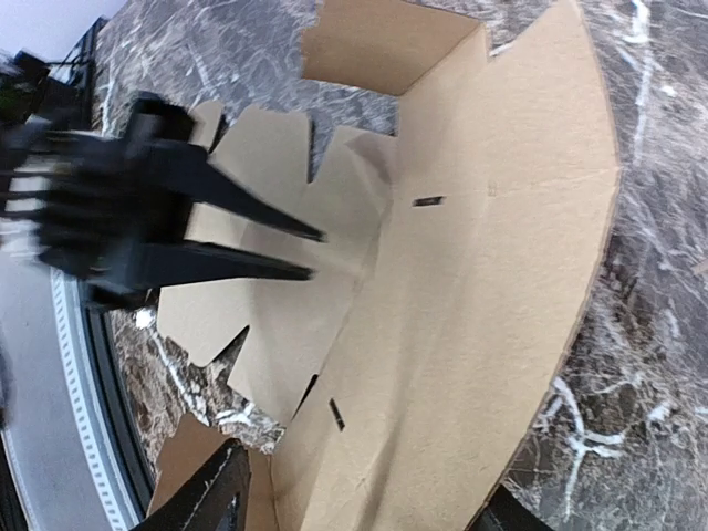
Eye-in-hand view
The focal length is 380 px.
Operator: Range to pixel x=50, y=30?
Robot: Close to 443 mm.
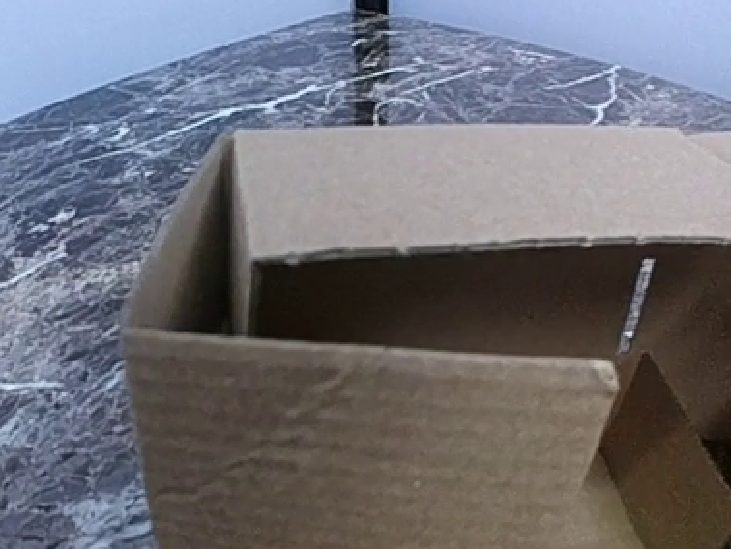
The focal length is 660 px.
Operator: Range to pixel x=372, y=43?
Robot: Close to 561 mm.
